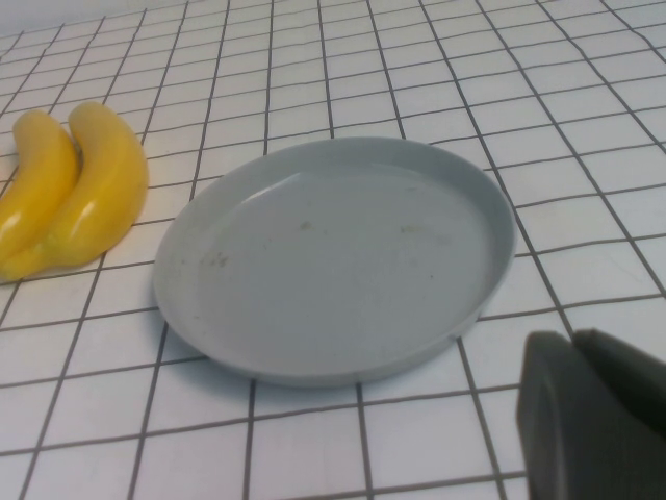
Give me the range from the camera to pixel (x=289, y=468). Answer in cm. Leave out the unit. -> 26.3
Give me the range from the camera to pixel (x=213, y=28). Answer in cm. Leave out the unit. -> 66.2
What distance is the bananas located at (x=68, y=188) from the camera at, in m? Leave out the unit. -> 0.411
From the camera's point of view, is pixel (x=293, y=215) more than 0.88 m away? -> No
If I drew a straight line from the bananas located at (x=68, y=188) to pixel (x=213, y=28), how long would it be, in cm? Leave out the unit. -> 32.2
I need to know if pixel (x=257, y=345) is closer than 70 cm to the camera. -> Yes
